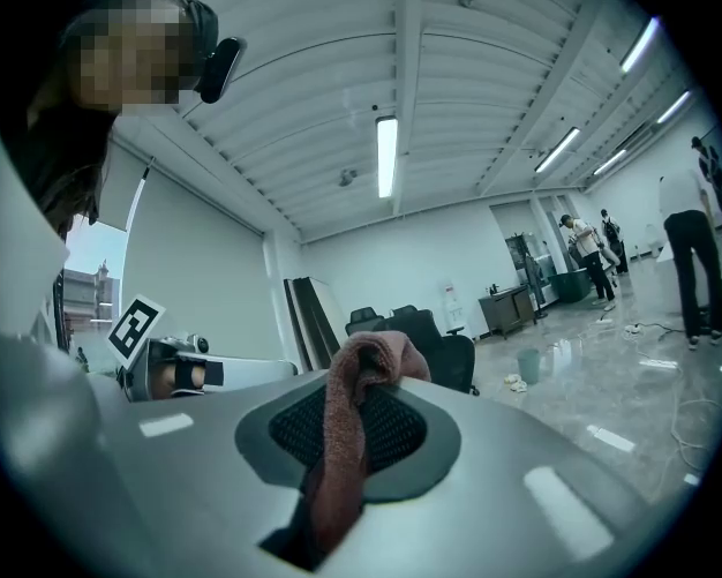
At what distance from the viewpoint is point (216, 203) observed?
154.1 centimetres

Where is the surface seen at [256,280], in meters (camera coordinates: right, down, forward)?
(-1.356, -0.101, 2.060)

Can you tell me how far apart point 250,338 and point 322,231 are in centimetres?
249.5

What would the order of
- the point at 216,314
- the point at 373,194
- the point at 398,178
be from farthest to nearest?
the point at 373,194 > the point at 398,178 > the point at 216,314

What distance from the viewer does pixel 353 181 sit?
240.2 cm

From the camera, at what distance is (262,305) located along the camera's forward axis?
2041 millimetres

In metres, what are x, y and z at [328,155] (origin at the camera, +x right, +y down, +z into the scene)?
(-0.394, -1.641, 1.798)

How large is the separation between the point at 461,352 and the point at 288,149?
2364mm

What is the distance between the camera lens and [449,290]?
3013mm

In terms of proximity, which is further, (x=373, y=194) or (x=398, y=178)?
(x=373, y=194)

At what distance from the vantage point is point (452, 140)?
182.8 cm

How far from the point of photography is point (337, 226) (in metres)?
3.379

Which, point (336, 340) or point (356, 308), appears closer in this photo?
point (336, 340)

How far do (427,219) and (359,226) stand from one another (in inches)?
55.83

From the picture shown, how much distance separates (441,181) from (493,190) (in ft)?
4.952

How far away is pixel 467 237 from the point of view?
3.198m

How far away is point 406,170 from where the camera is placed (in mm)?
2358

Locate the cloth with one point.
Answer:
[344, 444]
